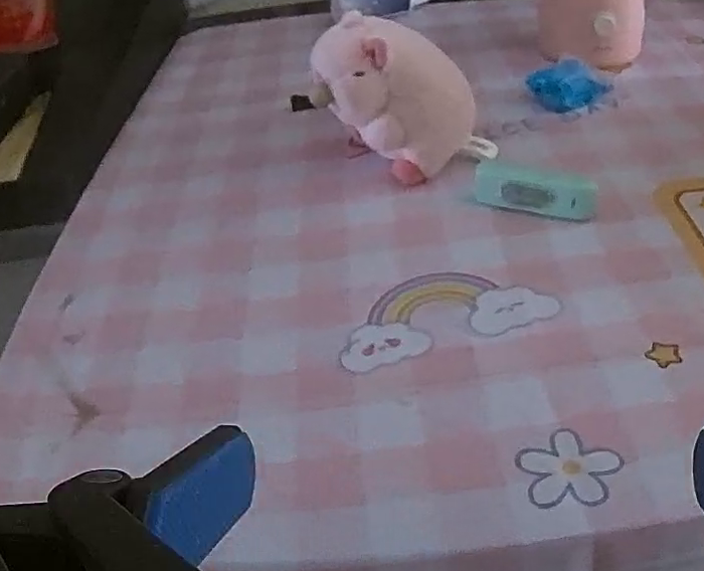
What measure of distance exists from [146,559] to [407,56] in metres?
0.372

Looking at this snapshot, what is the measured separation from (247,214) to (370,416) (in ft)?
0.584

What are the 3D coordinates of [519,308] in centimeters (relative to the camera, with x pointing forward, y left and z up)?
(35.2, -7.9, -1.1)

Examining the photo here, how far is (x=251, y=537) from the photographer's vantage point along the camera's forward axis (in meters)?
0.272

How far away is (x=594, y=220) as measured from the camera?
398 mm

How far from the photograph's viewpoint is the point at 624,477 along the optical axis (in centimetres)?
26.8

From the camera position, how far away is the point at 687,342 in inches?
12.47

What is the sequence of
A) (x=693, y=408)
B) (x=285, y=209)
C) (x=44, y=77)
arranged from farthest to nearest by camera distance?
(x=44, y=77)
(x=285, y=209)
(x=693, y=408)

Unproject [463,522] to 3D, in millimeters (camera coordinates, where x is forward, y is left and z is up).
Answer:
(265, -39, -87)

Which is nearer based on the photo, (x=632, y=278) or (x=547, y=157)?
(x=632, y=278)

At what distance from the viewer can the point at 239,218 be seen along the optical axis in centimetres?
44.3

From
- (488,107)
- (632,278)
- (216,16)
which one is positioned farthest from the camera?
(216,16)

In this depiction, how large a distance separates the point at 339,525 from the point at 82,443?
0.126m

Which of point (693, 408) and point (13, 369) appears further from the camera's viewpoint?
point (13, 369)

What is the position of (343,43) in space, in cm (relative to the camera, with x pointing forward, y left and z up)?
(40.4, 0.7, 13.3)

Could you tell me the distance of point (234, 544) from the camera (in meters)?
0.270

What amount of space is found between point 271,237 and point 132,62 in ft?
0.925

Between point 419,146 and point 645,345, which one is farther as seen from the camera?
point 419,146

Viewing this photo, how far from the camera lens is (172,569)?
3.08 inches

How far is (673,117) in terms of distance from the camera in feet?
1.587

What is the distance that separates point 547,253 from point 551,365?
0.265ft

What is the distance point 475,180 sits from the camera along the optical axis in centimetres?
44.3

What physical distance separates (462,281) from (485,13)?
0.403 metres
